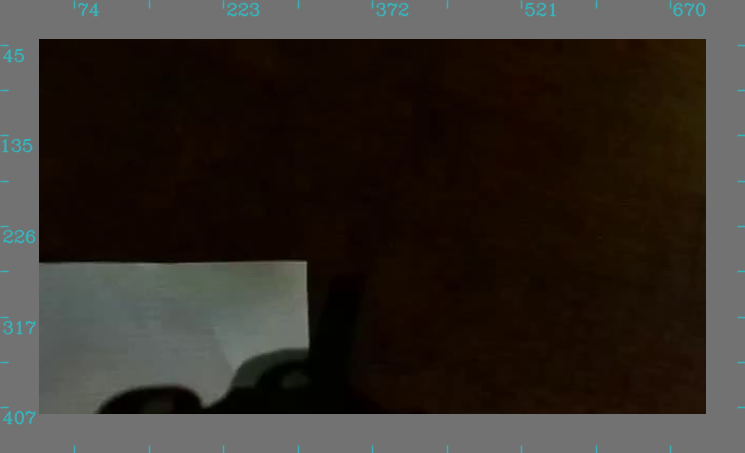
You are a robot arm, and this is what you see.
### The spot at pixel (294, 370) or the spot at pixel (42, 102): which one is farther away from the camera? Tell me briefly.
Farther: the spot at pixel (42, 102)

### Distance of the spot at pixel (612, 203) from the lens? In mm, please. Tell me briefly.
Estimated at 371 mm.

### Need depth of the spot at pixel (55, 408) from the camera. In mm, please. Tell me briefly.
It's about 421 mm away.

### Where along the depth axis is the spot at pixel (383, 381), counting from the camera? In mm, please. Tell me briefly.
Looks like 401 mm.

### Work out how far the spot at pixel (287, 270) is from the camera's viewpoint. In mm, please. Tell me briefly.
I'd estimate 393 mm.

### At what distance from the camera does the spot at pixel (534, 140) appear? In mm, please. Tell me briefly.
Looks like 369 mm.

